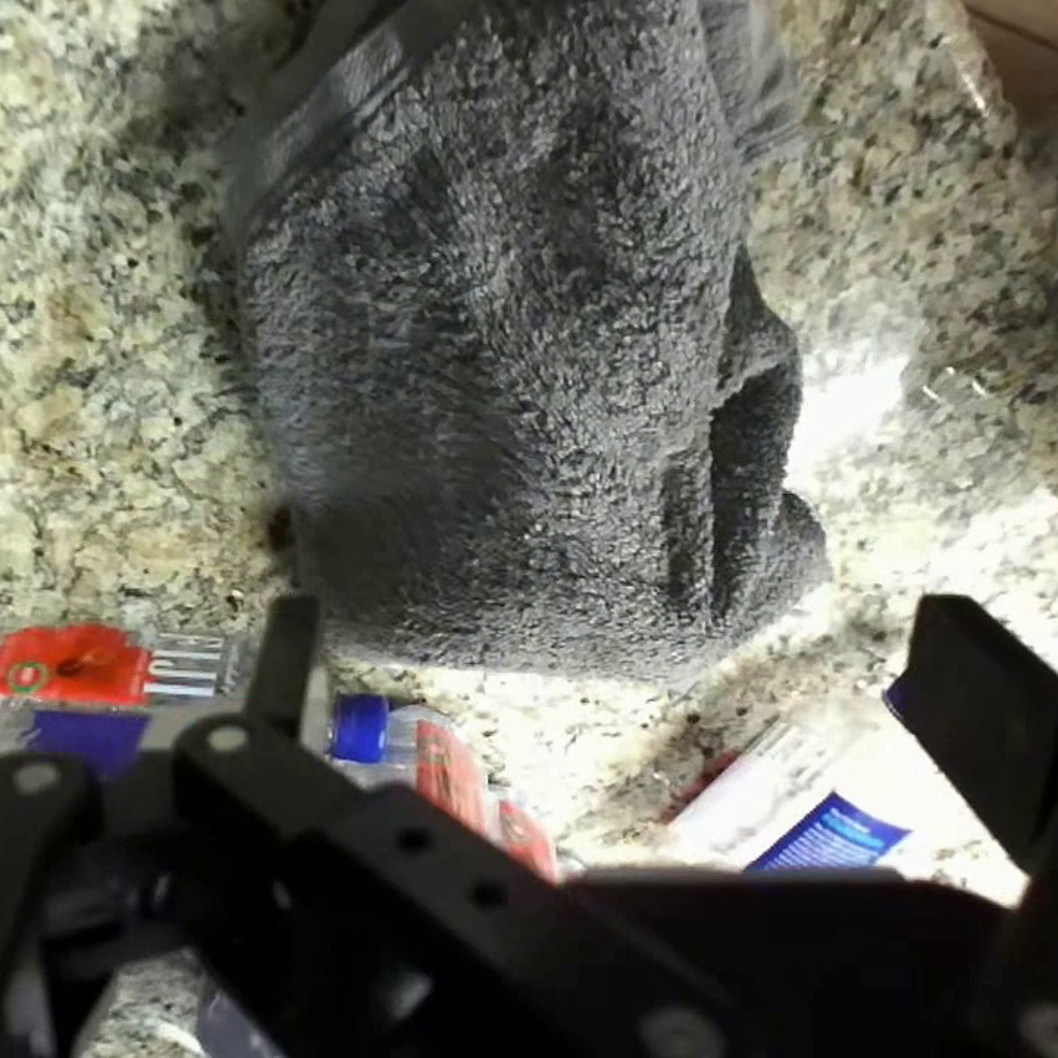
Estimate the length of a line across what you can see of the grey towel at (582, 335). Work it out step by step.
Physical span ≈ 17.5 cm
Edge pixels: (253, 359), (780, 322)
Span in the image = √((780 - 253)² + (359 - 322)²) = 528 px
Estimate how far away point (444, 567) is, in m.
0.365
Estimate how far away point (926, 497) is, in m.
0.457
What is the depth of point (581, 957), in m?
0.076
